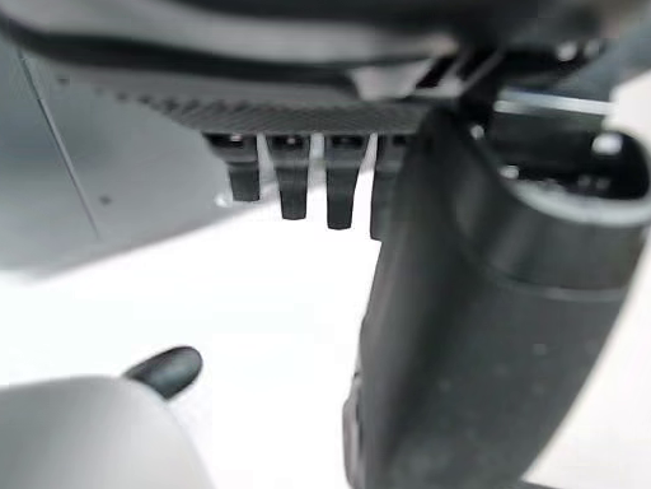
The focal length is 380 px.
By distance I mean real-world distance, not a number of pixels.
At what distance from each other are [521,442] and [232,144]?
10.2cm

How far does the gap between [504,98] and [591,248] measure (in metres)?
0.024

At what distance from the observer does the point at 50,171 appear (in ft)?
1.040

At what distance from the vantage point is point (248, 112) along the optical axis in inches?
2.86

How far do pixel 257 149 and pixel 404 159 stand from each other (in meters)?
0.072

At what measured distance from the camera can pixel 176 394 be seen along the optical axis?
514mm

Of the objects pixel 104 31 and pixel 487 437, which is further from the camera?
pixel 487 437

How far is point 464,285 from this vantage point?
6.2 cm

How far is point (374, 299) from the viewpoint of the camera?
3.34 inches

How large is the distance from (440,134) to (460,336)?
0.033 metres

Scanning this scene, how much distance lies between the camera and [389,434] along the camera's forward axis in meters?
0.079

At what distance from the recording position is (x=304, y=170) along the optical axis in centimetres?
13.0

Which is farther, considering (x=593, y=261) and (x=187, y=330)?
(x=187, y=330)

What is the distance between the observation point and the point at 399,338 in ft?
0.240

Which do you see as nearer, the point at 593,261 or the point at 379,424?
the point at 593,261

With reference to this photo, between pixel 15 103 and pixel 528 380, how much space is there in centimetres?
31.8

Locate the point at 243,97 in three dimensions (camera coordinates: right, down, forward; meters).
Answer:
(-0.013, -0.024, 0.064)

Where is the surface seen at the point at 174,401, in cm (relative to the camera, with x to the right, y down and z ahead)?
(-20.8, 21.7, 52.1)

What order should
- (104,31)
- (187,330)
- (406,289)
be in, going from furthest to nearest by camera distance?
(187,330)
(406,289)
(104,31)

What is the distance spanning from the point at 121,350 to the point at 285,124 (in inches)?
21.61

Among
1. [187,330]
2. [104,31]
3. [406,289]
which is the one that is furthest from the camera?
[187,330]

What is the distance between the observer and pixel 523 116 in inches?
2.26

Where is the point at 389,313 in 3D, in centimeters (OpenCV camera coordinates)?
(1.3, 1.4, 7.6)
